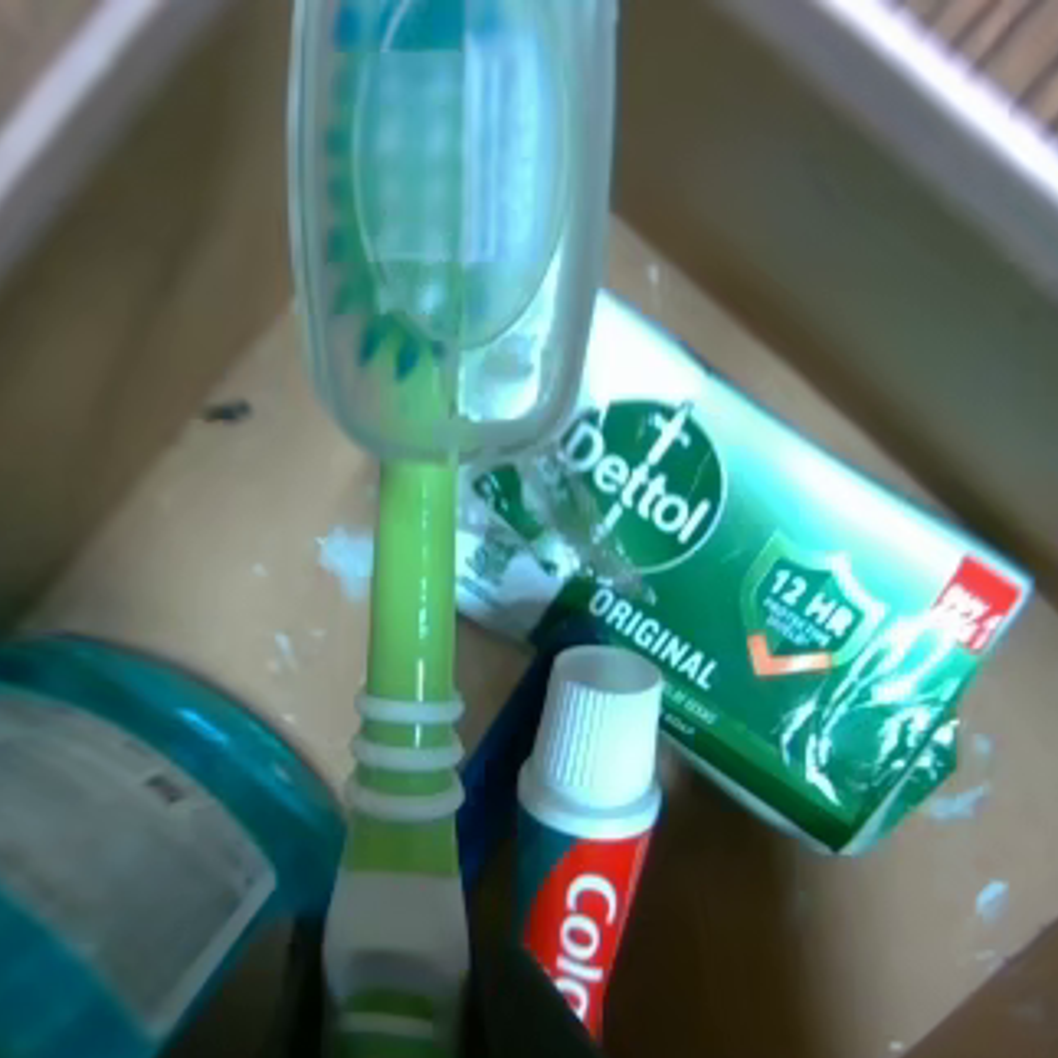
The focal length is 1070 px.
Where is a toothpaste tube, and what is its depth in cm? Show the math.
Position in the image: (587, 781)
Opposite edges: (522, 821), (643, 852)
Span in the image = sqrt((643 - 522)^2 + (852 - 821)^2) = 125 px
True span ≈ 2.0 cm
Distance from the camera = focal length * true span / span in the image = 1070 * 2.0 / 125 = 17.1 cm
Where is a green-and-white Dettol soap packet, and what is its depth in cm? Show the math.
Position in the image: (689, 542)
Opposite edges: (666, 684), (821, 453)
Span in the image = sqrt((821 - 666)^2 + (684 - 453)^2) = 278 px
True span ≈ 4.5 cm
Distance from the camera = focal length * true span / span in the image = 1070 * 4.5 / 278 = 17.3 cm
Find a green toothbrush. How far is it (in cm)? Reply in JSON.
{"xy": [450, 86], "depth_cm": 7.4}
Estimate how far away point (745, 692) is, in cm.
17.3
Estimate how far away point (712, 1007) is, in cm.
20.7
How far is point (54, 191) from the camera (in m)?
0.12
